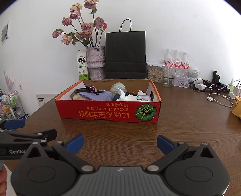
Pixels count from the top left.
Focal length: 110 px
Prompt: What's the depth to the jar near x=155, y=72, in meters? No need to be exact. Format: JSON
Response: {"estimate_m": 0.65}

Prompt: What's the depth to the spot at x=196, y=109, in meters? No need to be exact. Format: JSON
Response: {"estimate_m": 0.38}

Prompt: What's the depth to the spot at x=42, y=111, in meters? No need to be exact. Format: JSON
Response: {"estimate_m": 0.40}

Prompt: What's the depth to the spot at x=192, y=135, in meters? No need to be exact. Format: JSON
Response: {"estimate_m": 0.26}

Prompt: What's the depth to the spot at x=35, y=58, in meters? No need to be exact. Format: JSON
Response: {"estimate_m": 0.85}

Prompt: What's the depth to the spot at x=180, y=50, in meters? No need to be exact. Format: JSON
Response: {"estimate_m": 0.62}

